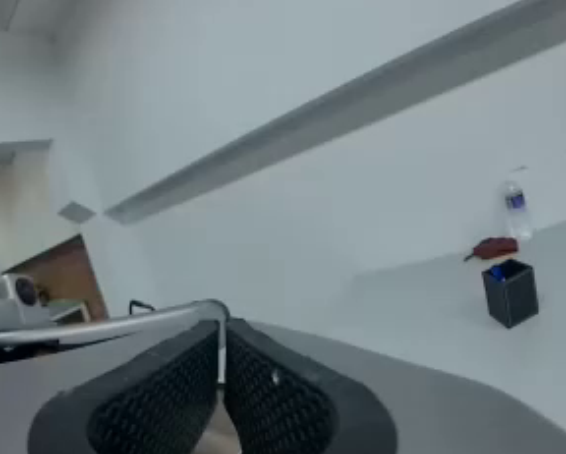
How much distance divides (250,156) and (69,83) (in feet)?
5.04

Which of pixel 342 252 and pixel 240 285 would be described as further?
pixel 240 285

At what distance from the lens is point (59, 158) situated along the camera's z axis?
158.4 cm

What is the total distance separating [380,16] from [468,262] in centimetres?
83.3

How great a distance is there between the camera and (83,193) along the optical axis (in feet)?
5.50

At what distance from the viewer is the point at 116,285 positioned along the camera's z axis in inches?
73.46

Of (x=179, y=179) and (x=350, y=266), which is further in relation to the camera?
(x=179, y=179)

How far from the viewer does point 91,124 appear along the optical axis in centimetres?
156.4

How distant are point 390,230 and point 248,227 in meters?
0.63

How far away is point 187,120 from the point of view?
121.2 centimetres

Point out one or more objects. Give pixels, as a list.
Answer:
- pen (500, 264)

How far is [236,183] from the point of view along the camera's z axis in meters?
1.37

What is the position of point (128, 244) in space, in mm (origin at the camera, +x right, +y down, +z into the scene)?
(-1067, 152, 1898)

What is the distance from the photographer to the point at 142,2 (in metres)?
1.13

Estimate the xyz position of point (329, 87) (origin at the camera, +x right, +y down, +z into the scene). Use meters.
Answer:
(0.166, -0.451, 0.919)

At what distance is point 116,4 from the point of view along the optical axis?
1.21 m

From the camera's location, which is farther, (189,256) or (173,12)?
(189,256)

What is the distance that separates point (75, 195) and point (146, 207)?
518 mm
